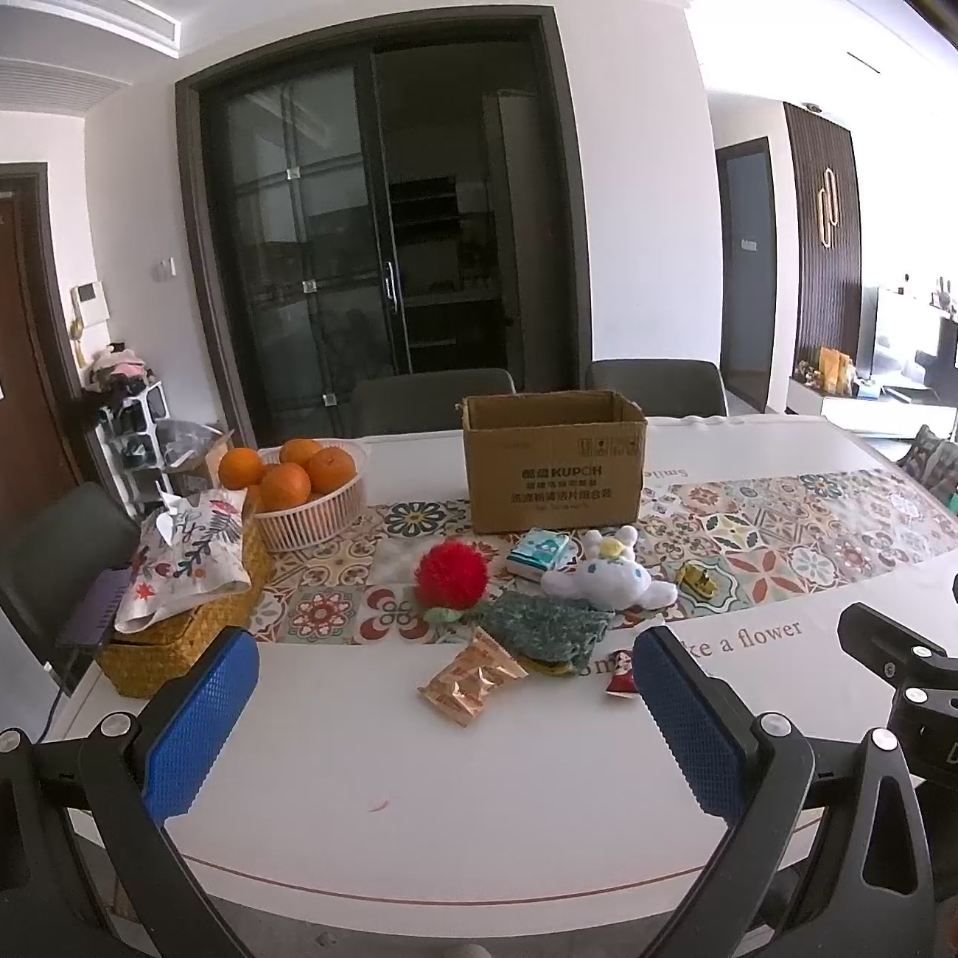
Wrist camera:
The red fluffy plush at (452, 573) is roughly 3.0 in across.
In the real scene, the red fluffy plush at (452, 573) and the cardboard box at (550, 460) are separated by 7.7 in, point to point.
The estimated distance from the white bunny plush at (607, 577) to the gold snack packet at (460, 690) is 7.5 in.
